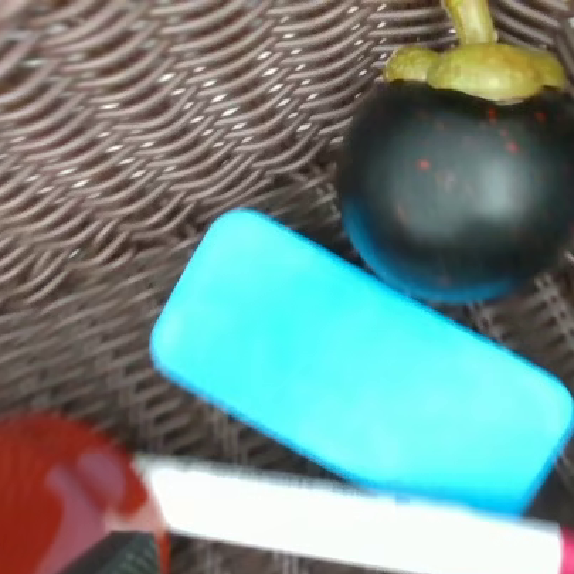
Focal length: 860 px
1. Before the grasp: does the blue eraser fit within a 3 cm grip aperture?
no
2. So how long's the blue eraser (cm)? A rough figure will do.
11 cm
